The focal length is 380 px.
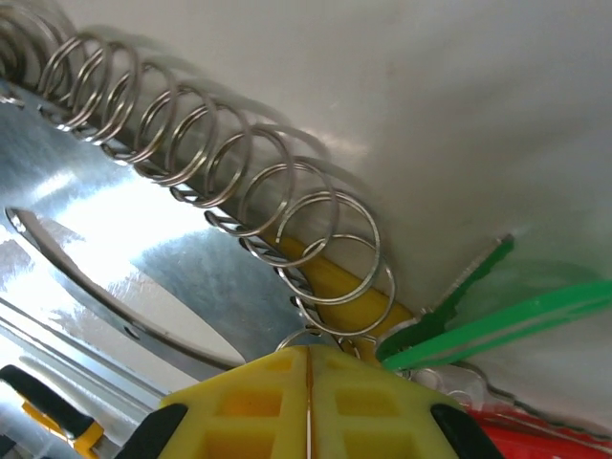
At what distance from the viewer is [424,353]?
81 millimetres

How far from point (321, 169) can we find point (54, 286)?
0.17 m

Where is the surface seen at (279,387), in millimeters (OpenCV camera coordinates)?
(-5, 30, 70)

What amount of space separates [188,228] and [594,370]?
9.5 centimetres

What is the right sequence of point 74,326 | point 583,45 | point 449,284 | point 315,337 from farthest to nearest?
point 74,326 > point 315,337 > point 449,284 > point 583,45

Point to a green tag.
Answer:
(497, 320)

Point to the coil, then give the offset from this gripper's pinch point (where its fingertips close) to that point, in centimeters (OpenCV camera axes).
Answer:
[240,172], offset (-1.5, -4.6, -1.3)

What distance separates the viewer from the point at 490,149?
0.06 meters

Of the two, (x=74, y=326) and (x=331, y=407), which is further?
(x=74, y=326)

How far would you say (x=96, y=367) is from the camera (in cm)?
22.4

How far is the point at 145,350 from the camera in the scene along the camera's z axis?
17.2 centimetres

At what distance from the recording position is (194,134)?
0.272ft

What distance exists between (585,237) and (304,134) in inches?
2.07

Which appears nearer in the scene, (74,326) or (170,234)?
(170,234)

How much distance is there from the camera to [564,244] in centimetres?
6.4

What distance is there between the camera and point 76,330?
20.2 cm

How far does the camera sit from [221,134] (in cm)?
8.1

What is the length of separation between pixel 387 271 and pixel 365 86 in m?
0.04

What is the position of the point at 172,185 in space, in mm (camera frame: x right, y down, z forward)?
(-31, -10, 87)
